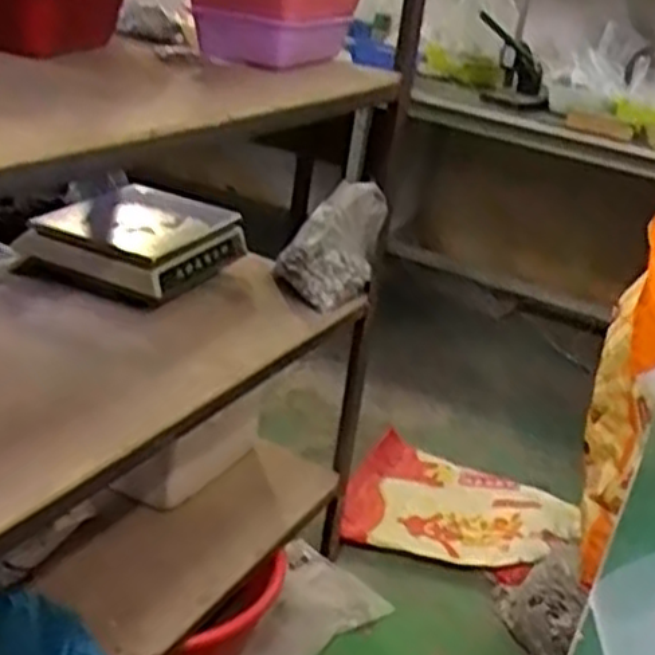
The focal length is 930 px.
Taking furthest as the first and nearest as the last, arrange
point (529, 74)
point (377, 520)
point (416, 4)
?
point (529, 74) > point (377, 520) > point (416, 4)

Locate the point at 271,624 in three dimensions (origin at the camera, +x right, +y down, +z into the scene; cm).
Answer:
(-9.4, 50.5, 157.6)

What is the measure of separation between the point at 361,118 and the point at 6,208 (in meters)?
1.398

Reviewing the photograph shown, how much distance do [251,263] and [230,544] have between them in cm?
46.9

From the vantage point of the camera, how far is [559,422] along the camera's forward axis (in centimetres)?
229.9

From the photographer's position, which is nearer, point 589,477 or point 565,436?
point 589,477

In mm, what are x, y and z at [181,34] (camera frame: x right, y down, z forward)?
(-218, -440, 1407)

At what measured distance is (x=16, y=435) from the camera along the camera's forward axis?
1.100 m

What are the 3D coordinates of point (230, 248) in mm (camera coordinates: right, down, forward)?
(-159, -129, 1533)

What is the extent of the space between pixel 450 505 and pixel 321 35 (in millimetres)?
1065

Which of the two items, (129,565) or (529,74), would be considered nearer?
(129,565)

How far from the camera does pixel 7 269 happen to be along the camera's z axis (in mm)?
1412

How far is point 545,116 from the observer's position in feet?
8.312

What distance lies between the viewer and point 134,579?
142.8cm

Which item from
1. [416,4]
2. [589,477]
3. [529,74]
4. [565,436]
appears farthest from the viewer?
[529,74]

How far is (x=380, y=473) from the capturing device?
6.884ft

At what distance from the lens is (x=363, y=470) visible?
2.074 metres

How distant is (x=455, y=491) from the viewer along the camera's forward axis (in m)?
2.056

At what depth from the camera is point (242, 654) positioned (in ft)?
4.999

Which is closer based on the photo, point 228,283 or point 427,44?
point 228,283

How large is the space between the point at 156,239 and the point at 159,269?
0.116 meters

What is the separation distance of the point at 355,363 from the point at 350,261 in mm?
230

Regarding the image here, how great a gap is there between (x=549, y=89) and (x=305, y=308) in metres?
1.538
